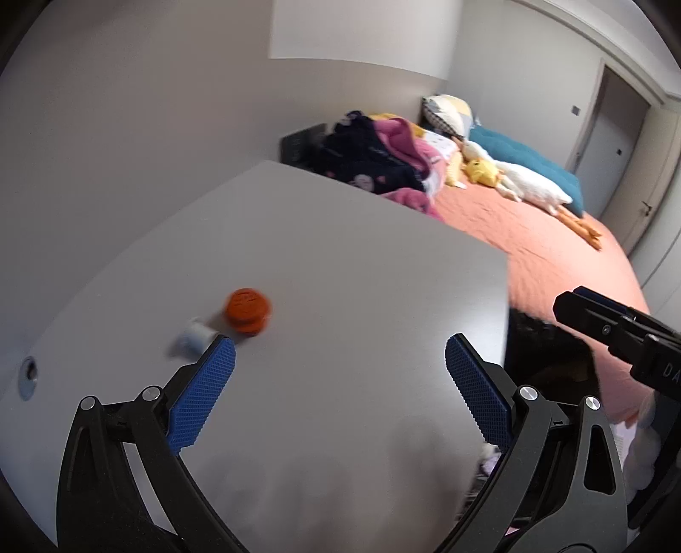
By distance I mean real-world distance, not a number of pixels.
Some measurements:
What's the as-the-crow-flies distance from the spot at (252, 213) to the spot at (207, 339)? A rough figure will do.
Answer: about 22 cm
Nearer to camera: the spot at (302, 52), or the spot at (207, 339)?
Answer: the spot at (207, 339)
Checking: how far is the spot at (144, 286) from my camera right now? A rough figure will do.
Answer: about 25 cm
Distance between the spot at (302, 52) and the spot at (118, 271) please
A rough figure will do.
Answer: about 51 cm
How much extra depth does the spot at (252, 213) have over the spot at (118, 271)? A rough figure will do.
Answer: about 11 cm
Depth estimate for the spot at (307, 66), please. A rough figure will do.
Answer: about 43 cm
